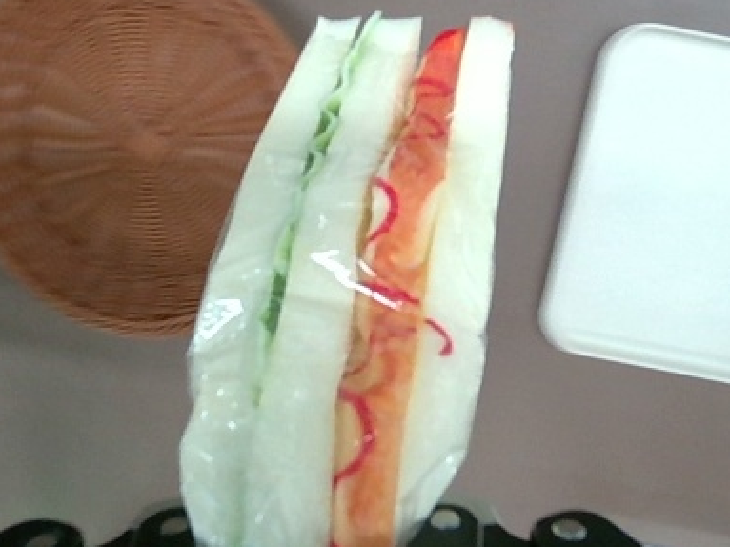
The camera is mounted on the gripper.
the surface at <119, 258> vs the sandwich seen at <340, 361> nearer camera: the sandwich seen at <340, 361>
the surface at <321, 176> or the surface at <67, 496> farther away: the surface at <67, 496>
